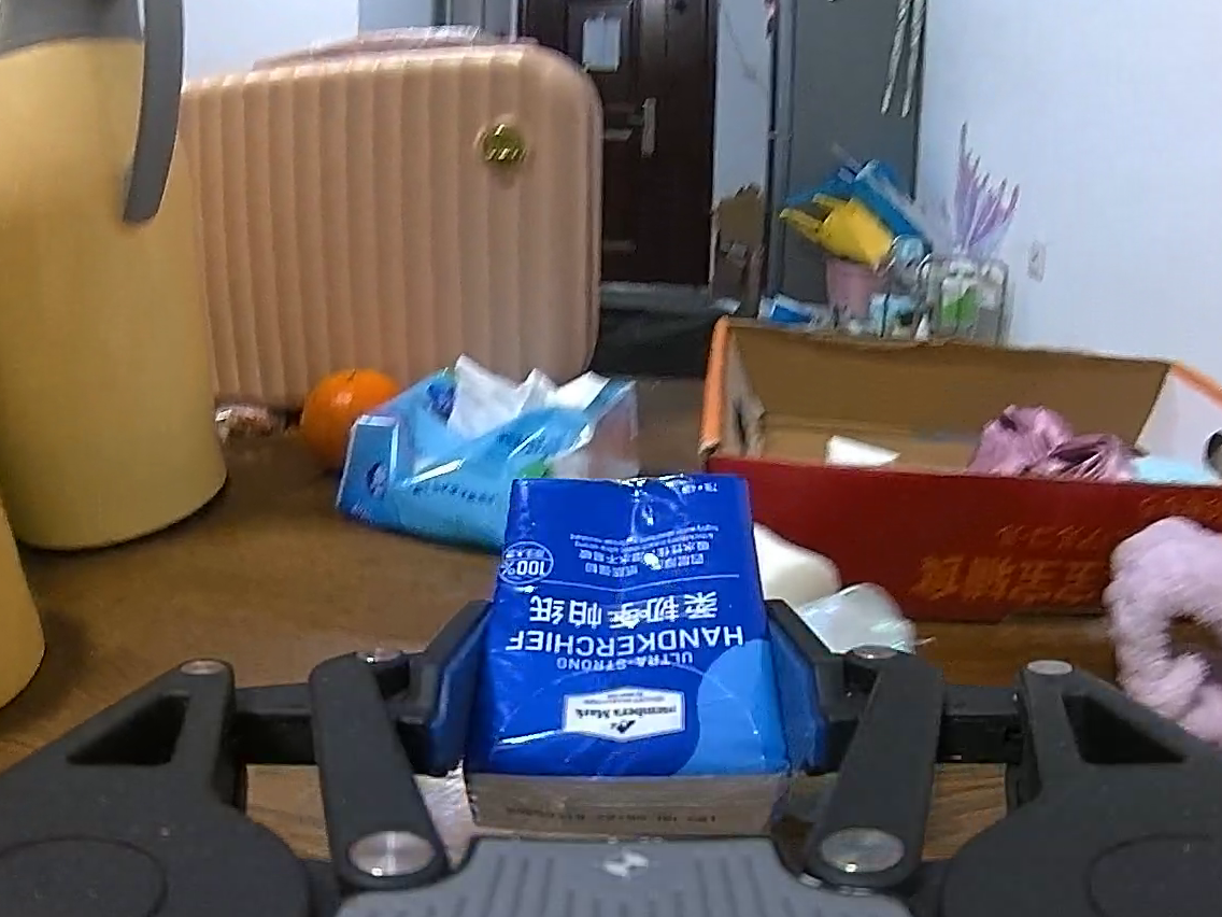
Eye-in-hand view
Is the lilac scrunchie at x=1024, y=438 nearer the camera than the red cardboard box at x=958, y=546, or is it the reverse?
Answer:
The red cardboard box
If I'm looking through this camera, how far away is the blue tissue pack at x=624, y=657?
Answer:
Approx. 12.9 cm
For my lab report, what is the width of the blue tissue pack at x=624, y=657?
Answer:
Approx. 4.8 cm
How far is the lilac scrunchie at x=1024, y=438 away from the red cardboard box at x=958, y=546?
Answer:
Approx. 14.7 cm
